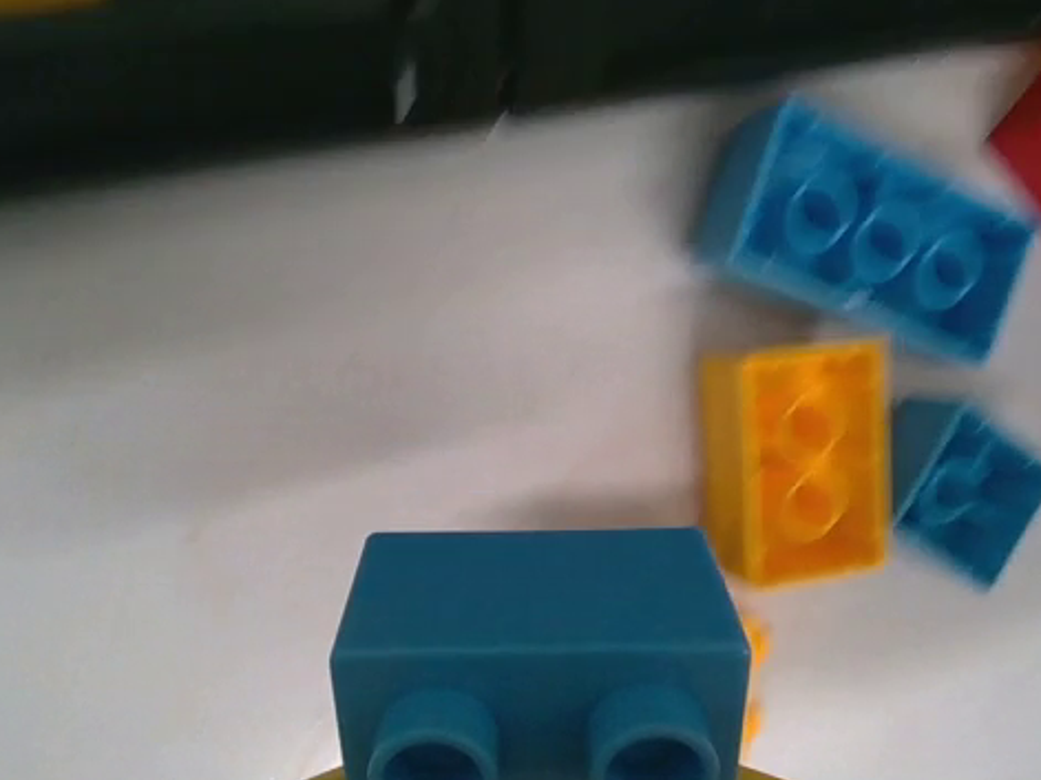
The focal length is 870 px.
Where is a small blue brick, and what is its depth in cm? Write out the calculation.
Position in the image: (969, 489)
Opposite edges: (916, 541), (990, 423)
Size in pixels = √((990 - 916)² + (541 - 423)²) = 139 px
Real size ≈ 2.9 cm
Distance from the camera = focal length · real size / size in pixels = 870 · 2.9 / 139 = 18.2 cm
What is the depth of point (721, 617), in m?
0.068
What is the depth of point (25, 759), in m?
0.167
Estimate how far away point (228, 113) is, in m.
0.126
